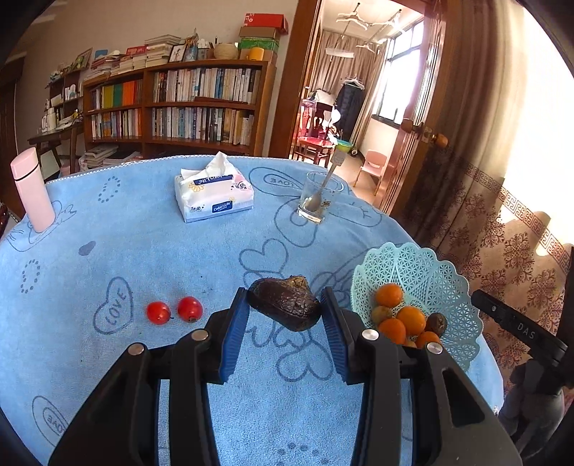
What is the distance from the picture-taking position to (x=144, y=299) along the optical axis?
0.719 feet

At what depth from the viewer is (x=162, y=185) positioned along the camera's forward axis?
383 millimetres

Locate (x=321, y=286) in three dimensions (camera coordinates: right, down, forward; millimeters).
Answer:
(50, 68, 292)

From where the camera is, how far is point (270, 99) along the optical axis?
1170mm

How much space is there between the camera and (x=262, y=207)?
1.340ft

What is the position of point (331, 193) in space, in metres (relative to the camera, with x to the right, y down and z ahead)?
(0.080, -0.073, 0.367)

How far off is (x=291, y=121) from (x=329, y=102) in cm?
358.8

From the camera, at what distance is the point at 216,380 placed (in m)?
0.059

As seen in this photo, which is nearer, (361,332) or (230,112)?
(361,332)

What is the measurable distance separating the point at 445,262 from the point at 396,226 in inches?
6.00

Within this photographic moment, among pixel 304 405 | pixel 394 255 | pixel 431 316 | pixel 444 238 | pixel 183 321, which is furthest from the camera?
pixel 444 238

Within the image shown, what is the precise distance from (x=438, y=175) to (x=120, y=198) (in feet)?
3.923

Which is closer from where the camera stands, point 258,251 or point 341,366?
point 341,366

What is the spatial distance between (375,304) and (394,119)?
3.678 metres

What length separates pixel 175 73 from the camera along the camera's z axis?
966 millimetres

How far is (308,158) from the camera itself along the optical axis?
9.097 ft

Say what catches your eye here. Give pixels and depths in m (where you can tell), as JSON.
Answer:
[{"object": "dark wrinkled fruit", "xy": [287, 305], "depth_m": 0.102}, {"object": "tissue pack", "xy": [213, 197], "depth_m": 0.336}, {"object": "pink bottle", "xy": [32, 190]}, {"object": "mint lattice basket", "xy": [431, 272], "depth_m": 0.292}, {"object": "spoon", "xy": [318, 197], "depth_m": 0.378}]

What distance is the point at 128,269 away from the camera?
240 mm
